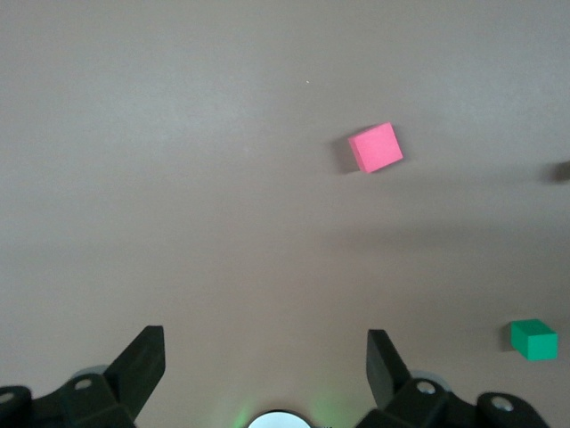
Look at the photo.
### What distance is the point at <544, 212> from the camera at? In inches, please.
23.5 inches

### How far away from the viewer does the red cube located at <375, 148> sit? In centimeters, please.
52.3 centimeters

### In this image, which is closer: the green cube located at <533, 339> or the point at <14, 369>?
the green cube located at <533, 339>

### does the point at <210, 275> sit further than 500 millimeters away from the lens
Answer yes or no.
yes

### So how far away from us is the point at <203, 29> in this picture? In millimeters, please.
550 millimeters

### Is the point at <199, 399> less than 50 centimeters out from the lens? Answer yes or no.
no

